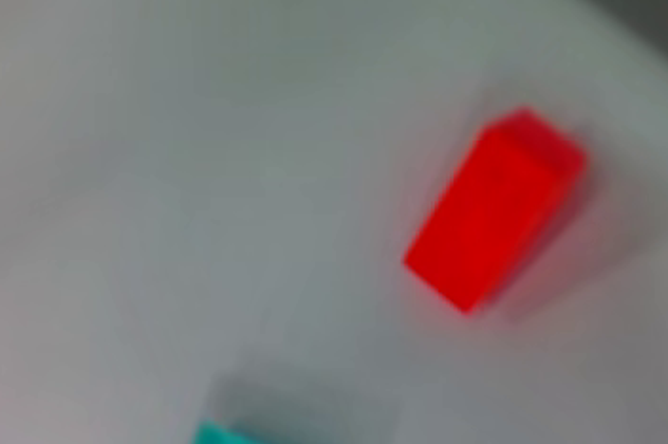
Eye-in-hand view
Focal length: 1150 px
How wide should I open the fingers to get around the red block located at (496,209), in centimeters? Side to side, the width of the red block located at (496,209) is about 1.7 cm.
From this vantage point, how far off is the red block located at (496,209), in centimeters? The range from the camera to the red block located at (496,209) is 19.8 cm.
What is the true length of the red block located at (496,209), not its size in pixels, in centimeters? The estimate for the length of the red block located at (496,209) is 3.6 cm.
